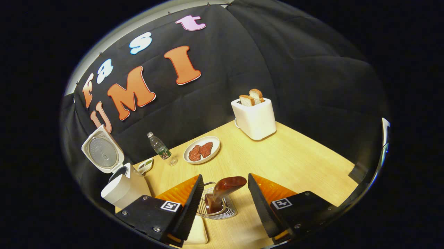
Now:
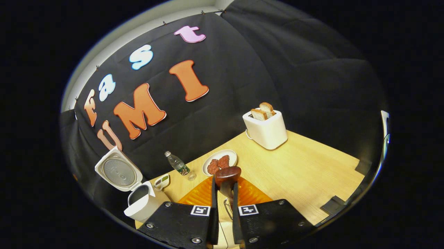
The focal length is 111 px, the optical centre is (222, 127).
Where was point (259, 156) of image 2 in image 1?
[243, 145]
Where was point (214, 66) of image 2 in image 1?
[210, 52]
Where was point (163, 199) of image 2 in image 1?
[140, 183]
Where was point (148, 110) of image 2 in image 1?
[139, 91]
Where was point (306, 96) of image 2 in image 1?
[303, 90]
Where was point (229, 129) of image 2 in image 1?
[218, 116]
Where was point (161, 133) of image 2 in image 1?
[149, 115]
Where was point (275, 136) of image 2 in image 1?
[262, 125]
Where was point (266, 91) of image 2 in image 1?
[261, 81]
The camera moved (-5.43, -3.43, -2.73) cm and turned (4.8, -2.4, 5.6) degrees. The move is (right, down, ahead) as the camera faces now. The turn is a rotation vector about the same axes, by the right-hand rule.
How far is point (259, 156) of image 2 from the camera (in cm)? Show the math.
Same point in image 1: (243, 145)
Lens distortion: too large to triangulate
Estimated depth ≈ 48.7 cm
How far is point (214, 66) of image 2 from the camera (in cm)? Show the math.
Same point in image 1: (210, 52)
Lens distortion: too large to triangulate
Estimated depth ≈ 65.2 cm
